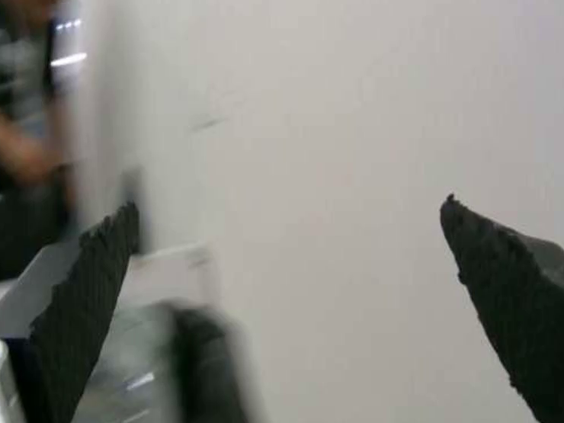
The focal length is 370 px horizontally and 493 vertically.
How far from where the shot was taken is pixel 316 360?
724 mm

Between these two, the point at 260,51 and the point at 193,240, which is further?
the point at 193,240

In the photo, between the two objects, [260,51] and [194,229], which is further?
[194,229]

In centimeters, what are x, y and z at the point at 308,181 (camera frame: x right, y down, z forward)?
(4.8, -4.1, 69.6)

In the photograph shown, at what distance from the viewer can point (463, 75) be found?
478mm

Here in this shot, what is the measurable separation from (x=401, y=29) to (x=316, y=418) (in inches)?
21.82

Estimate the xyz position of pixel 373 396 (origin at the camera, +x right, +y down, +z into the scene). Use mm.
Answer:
(154, 235, 630)

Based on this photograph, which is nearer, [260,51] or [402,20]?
[402,20]

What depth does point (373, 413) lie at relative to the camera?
63.5cm

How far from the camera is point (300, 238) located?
2.379 feet

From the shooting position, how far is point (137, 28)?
1210 mm

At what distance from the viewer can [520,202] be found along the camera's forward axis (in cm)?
44.5

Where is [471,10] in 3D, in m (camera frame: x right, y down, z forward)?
(0.230, -0.184, 0.465)

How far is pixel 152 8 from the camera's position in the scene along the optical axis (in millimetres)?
1111

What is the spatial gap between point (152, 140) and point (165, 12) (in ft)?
1.017

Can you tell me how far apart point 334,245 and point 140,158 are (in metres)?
0.891

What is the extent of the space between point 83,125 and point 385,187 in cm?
159.5

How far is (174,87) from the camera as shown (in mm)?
1061

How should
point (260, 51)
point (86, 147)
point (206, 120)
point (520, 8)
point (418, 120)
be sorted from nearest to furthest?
point (520, 8), point (418, 120), point (260, 51), point (206, 120), point (86, 147)

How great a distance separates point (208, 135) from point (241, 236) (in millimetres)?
222

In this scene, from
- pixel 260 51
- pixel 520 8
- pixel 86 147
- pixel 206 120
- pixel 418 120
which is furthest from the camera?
pixel 86 147

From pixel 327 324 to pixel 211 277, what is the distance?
40.1 cm

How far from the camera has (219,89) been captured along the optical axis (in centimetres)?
88.7
